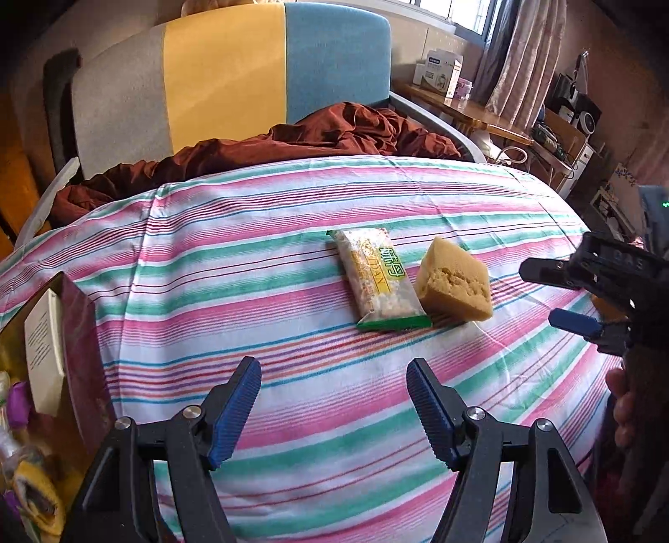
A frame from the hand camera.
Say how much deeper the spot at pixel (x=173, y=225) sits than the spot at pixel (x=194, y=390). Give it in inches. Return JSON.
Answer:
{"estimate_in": 3.7}
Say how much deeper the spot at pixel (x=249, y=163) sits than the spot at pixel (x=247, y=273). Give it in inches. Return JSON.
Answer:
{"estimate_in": 4.0}
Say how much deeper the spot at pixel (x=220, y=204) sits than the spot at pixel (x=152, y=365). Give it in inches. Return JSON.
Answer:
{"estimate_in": 3.9}
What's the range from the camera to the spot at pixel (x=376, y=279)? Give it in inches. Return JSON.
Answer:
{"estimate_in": 7.9}
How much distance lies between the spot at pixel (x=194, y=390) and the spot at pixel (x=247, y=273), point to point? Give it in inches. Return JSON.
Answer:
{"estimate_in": 4.2}
